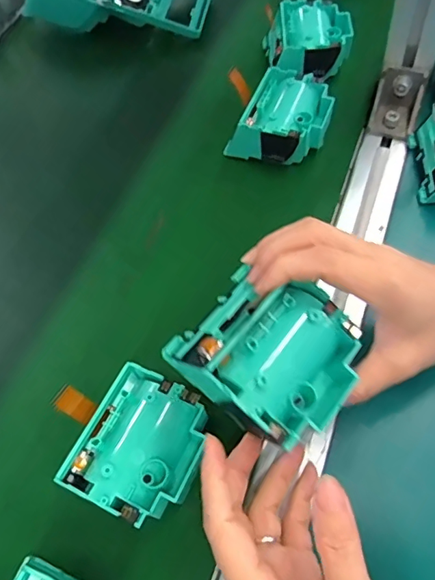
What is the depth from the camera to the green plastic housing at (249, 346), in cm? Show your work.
Opposite edges: (218, 298), (338, 411)
True size parallel to the image plane ≈ 8.5 cm
Size in the image = √((338 − 218)² + (411 − 298)²) = 165 px
Focal length ≈ 490 px
Depth = focal length × true size ÷ size in the image = 490 × 8.5 ÷ 165 = 25.2 cm
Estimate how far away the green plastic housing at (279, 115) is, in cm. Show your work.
Opposite edges: (309, 73), (263, 161)
True size parallel to the image plane ≈ 8.2 cm
Size in the image = √((309 − 263)² + (161 − 73)²) = 99 px
Depth = focal length × true size ÷ size in the image = 490 × 8.2 ÷ 99 = 40.6 cm
